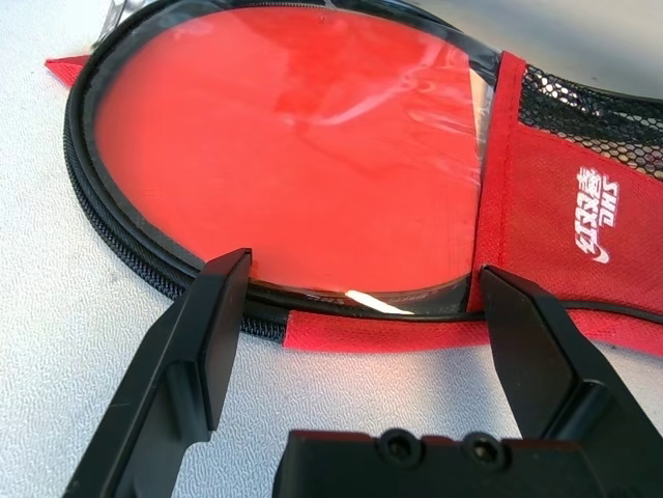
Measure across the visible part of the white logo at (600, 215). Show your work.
Real span ~ 1.5 cm
Edges: (575, 214), (615, 216)
Apparent span = sqrt((615 - 575)**2 + (216 - 214)**2) = 40 px
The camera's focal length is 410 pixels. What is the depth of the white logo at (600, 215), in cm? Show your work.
Distance from the camera = focal length * real span / apparent span = 410 * 1.5 / 40 = 15.4 cm
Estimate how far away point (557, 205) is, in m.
0.15
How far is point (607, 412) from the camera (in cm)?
7.4
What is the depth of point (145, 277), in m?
0.13
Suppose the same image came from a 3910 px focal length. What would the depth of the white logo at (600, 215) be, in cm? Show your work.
Distance from the camera = focal length * real span / apparent span = 3910 * 1.5 / 40 = 146.6 cm
